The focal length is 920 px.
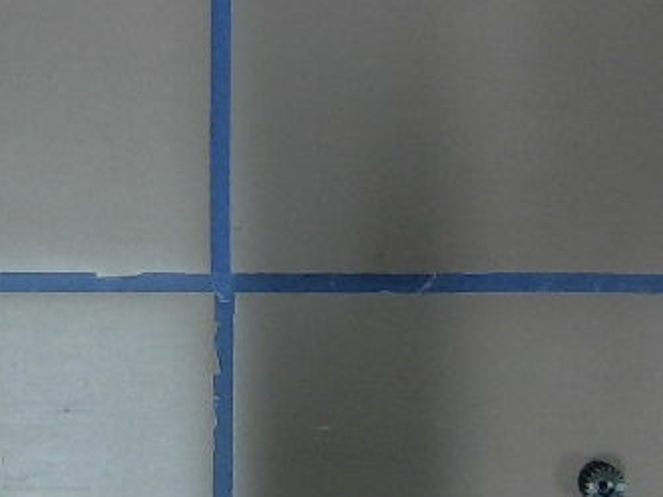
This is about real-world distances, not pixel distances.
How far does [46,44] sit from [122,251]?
10.8 cm

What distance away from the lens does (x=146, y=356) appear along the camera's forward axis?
459 mm

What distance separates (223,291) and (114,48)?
0.431 ft

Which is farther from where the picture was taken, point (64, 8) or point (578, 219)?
point (578, 219)

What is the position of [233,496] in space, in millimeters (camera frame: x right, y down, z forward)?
(-50, 126, 466)

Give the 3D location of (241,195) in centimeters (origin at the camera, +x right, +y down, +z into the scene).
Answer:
(-4.5, -2.6, 46.0)

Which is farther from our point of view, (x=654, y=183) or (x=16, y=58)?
(x=654, y=183)

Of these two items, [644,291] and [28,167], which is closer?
[28,167]

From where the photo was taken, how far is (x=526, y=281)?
1.559 ft

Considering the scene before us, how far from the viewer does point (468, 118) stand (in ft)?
1.539

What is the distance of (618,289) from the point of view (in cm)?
48.0

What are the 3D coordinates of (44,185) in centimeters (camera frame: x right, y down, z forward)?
(-14.2, -3.1, 45.0)

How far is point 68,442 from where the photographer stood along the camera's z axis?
457 mm

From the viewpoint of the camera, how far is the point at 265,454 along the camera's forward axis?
467 mm

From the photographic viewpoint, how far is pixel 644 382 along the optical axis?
0.483 metres

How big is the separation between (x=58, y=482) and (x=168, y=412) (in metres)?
0.066

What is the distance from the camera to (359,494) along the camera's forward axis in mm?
472

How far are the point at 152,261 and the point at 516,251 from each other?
184 mm

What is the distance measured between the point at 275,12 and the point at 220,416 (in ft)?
0.669

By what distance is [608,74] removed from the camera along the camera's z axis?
1.558 feet

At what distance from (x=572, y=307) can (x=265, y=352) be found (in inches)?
6.20
